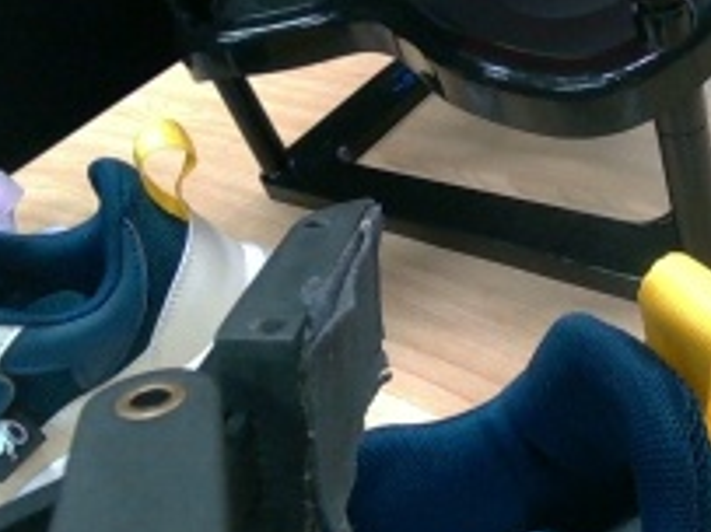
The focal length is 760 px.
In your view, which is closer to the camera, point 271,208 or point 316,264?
point 316,264

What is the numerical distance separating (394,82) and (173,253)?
0.222 metres

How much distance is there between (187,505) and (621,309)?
23.9cm

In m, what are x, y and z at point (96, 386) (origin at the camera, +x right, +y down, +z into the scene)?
(-0.084, 0.040, 0.279)

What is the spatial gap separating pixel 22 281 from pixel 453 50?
0.190m

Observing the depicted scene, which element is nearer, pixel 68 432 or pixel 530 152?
pixel 68 432

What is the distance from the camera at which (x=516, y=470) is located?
0.543 feet

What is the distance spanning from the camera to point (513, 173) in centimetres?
36.1

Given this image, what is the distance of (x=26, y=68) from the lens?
1.188 metres

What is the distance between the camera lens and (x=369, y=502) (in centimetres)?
16.3

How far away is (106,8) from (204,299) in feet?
3.587

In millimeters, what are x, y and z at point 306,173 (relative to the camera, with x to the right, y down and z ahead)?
(-24, -50, 414)

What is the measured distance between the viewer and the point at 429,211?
345 millimetres

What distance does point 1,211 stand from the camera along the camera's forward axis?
1.599 ft

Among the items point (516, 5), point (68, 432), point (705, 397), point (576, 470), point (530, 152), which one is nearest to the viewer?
point (705, 397)

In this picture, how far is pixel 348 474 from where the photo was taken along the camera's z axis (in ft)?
0.294

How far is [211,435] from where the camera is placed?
0.067 metres

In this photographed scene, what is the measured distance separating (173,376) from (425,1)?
0.731ft

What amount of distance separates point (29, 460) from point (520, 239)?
0.624 ft

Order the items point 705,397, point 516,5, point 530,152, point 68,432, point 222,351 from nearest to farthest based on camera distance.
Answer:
point 222,351 < point 705,397 < point 516,5 < point 68,432 < point 530,152

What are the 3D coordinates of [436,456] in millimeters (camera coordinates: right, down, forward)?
(18, 40, 165)

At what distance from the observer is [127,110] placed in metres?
0.621

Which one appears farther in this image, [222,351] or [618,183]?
[618,183]
